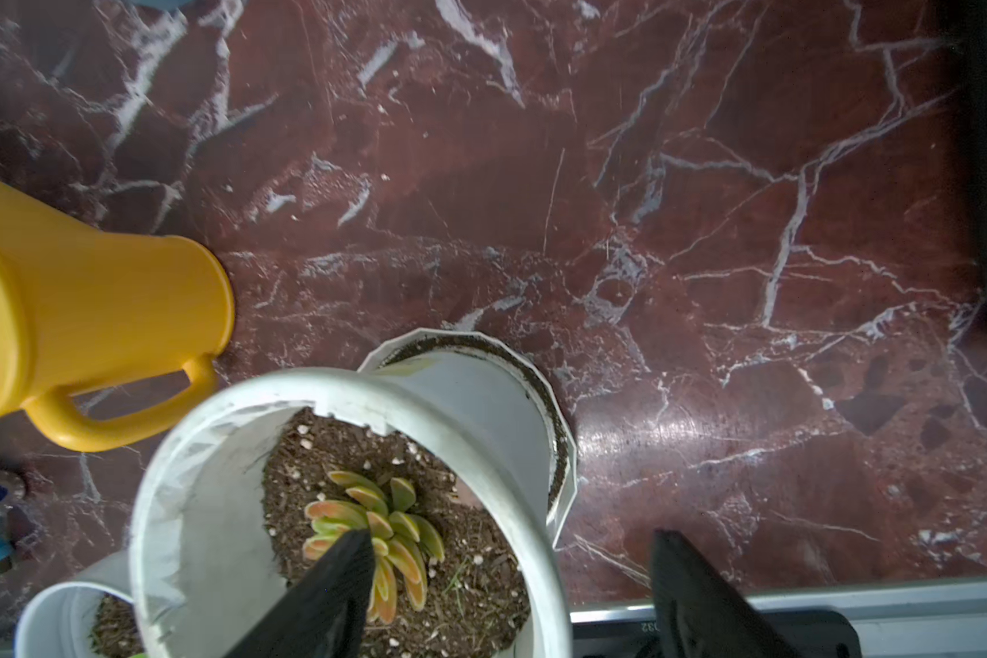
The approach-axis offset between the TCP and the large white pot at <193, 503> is forty-seven millimetres.
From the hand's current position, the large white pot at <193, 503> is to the left.
